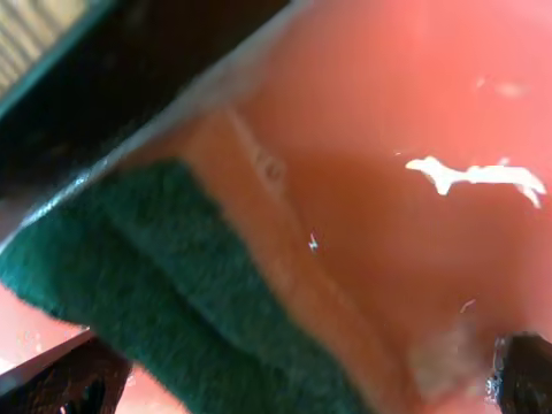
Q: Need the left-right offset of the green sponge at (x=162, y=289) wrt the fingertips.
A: 29 millimeters to the left.
